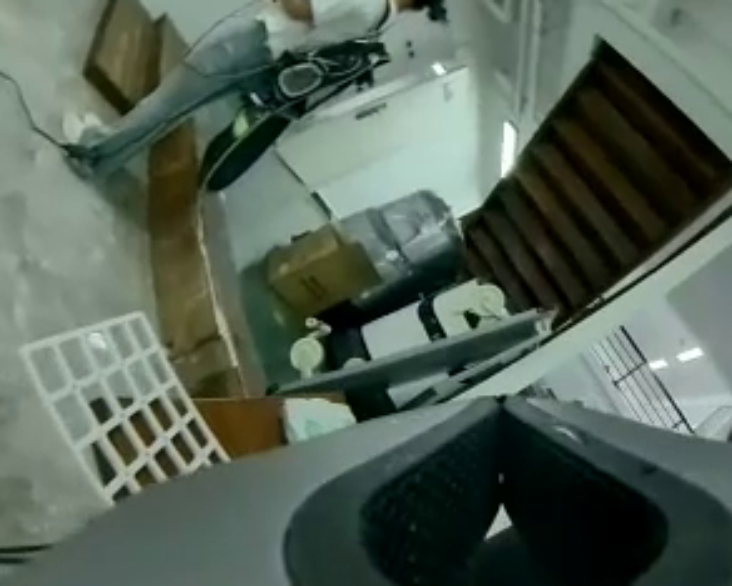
Q: Can you tell how far the surface at (622, 28) is from the camera (meters)? Digits only.
A: 1.44
Q: Looking at this photo, what's the depth of the surface at (635, 161) (meters)? Digits only.
A: 1.85
Q: Say whether the surface at (339, 71) sits closer to the lens than the surface at (545, 286) does.
A: Yes
Q: What distance is the surface at (347, 73) from the camera at (meters)? Digits only.
A: 1.26
Q: What is the depth value of the surface at (287, 301) (meters)? Digits only.
A: 2.09
Q: How far back from the lens is the surface at (622, 191) (meters)? Digits only.
A: 2.00
Q: how far is the surface at (622, 191) from the surface at (622, 28) in real life
[meters] Digits only.
A: 1.05
Q: Could you work out the distance between the surface at (339, 71) and the surface at (347, 73) (meters)? Digits only.
A: 0.03
